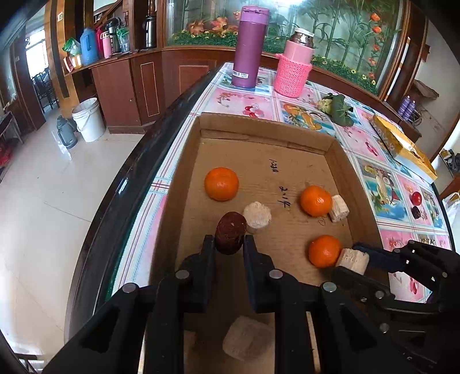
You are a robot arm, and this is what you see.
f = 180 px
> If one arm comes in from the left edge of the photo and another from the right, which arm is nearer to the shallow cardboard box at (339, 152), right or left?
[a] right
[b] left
a
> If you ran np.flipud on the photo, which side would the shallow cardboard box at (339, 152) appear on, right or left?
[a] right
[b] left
a
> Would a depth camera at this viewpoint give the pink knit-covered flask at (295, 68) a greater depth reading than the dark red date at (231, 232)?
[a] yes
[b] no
a
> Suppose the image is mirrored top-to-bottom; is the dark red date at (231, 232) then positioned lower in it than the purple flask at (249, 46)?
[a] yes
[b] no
b
